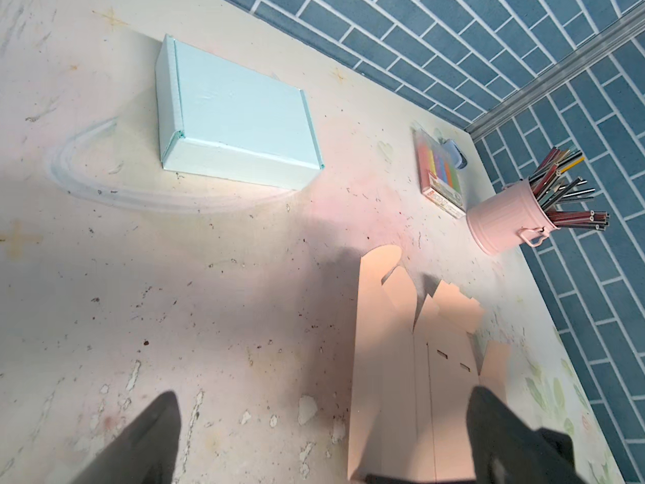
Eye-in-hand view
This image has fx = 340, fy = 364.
### gripper to the light blue box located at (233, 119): go left or go right?
Relative to the end effector, the light blue box falls on the left.

### How far ahead, along the approach direction, is the light blue box from the gripper fingers?
Depth-wise, along the approach, the light blue box lies in front of the fingers by 25.1cm.

### Teleop check: in the wrist view, should I jog up or down to line up with the light blue box, and how far?
In the wrist camera image, the vertical offset of the light blue box from the gripper's pointing line is 1.2cm up.

